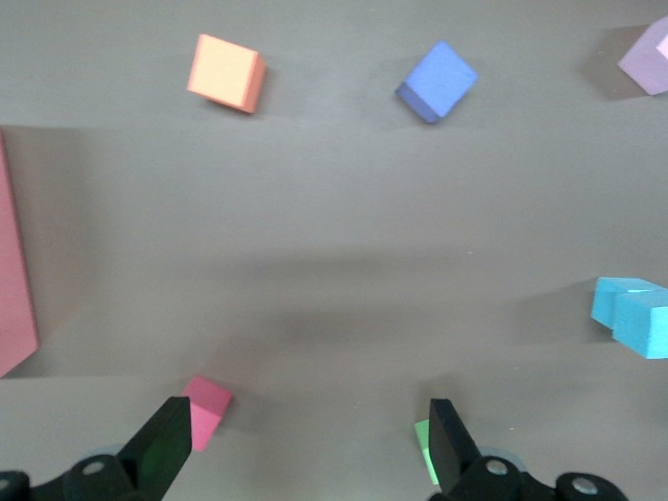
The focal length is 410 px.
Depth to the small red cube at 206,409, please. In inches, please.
About 20.4 inches.

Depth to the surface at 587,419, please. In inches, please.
About 23.5 inches.

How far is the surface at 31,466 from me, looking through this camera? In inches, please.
About 23.5 inches.

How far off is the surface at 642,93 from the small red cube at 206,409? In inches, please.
About 26.9 inches.

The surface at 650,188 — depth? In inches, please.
About 20.7 inches.

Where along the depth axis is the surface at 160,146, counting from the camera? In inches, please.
About 19.9 inches.

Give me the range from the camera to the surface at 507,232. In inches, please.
About 21.1 inches.

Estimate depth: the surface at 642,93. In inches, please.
About 19.8 inches.

